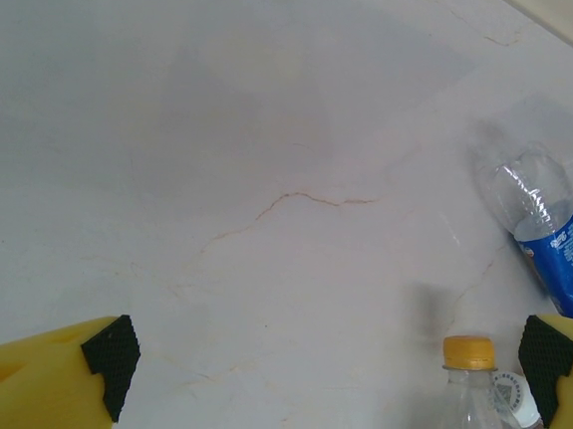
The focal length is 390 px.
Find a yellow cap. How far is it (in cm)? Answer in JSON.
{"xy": [463, 351], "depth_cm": 23.5}
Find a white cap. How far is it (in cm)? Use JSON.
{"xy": [512, 386], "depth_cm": 25.1}
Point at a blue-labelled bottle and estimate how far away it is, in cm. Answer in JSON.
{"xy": [525, 187], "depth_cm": 30.7}
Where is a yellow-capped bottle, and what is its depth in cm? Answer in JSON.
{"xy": [474, 406], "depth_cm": 23.5}
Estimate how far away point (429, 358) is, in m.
0.273
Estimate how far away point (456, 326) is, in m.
0.291
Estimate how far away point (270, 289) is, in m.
0.231
